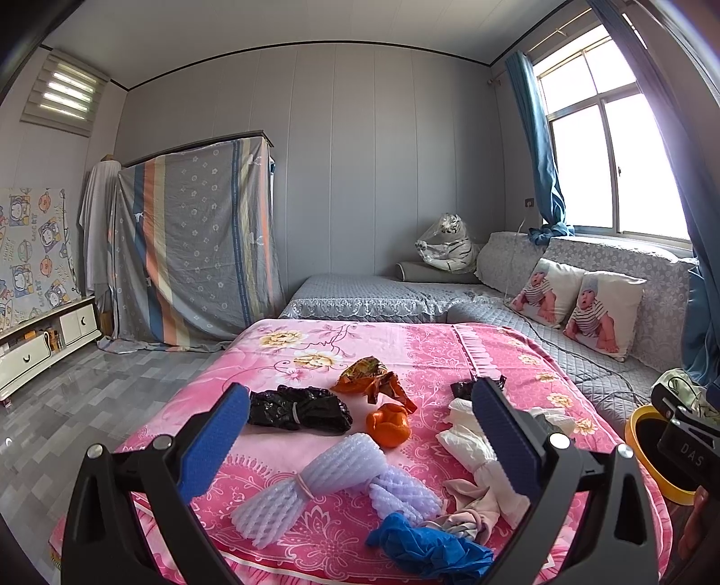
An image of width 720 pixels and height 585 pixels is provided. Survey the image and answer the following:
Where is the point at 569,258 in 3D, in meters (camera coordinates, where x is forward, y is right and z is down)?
(1.298, 1.256, -0.286)

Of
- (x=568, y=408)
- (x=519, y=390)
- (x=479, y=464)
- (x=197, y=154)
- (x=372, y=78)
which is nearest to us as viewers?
(x=479, y=464)

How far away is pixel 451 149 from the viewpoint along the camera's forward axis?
7.550 feet

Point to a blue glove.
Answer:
(427, 546)

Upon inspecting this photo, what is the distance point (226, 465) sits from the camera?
255mm

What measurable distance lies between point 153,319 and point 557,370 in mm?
2650

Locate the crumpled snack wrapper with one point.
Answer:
(371, 378)

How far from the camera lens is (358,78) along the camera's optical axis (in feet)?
6.737

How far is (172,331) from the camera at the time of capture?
193.9cm

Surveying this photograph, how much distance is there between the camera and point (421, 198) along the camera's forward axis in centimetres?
240.5

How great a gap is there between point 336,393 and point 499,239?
2.248 m

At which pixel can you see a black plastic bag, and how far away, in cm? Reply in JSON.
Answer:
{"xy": [302, 407], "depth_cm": 34.5}

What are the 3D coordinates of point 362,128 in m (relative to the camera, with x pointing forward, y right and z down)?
(2.201, 0.019, -1.655)

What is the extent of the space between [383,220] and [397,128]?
0.937 meters

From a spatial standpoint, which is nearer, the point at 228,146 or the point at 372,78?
the point at 228,146

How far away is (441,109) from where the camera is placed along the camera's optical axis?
2183 mm

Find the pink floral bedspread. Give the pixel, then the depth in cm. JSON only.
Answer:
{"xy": [315, 531], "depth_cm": 18.5}

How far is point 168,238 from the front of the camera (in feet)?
5.864

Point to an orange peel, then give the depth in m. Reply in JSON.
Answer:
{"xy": [387, 424], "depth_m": 0.308}

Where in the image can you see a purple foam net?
[315,482]

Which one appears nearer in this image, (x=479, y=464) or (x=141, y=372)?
(x=479, y=464)

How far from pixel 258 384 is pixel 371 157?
7.838 feet

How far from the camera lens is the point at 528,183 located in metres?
2.027
